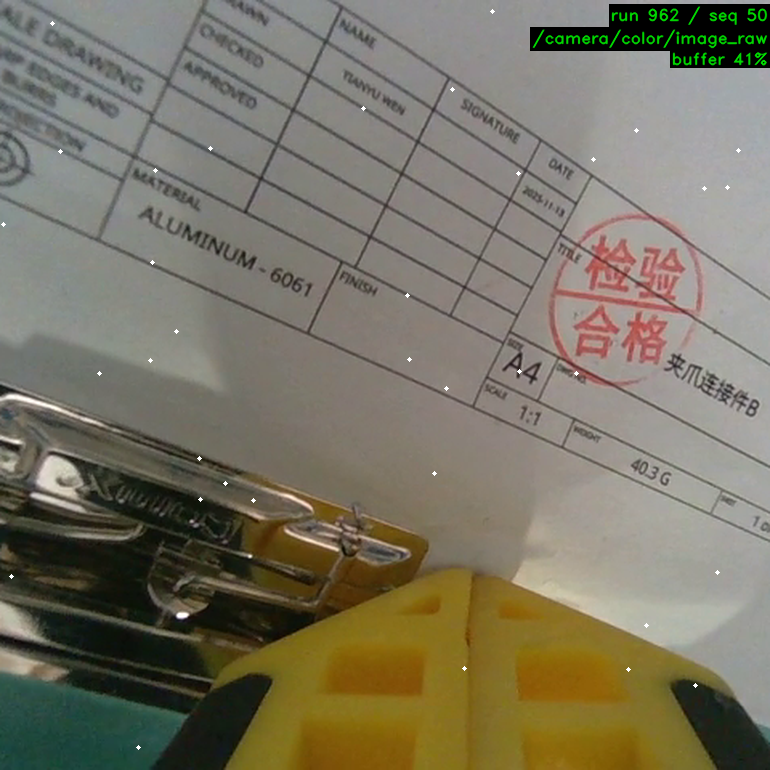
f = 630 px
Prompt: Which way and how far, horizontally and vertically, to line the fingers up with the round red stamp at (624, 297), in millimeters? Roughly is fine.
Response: right 21, up 45

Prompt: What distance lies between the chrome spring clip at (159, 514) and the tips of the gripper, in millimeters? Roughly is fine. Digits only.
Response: 46

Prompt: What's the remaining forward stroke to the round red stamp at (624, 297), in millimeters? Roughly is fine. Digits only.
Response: 13

